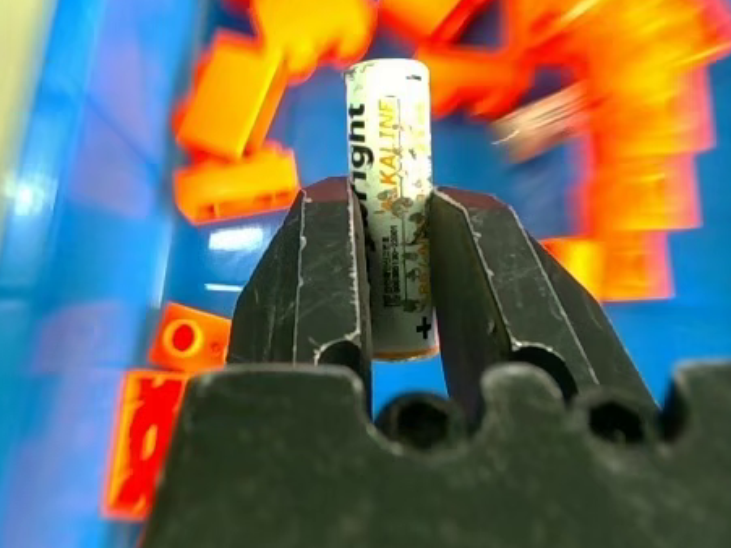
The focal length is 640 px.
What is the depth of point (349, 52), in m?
0.181
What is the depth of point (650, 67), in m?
0.168
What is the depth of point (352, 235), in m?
0.080
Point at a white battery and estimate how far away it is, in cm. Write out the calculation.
Position in the image: (388, 91)
Edges: (387, 59), (395, 358)
Span in pixels = sqrt((395 - 387)^2 + (358 - 59)^2) = 299 px
Real span ≈ 4.7 cm
Distance from the camera = focal length * real span / span in pixels = 640 * 4.7 / 299 = 10.1 cm
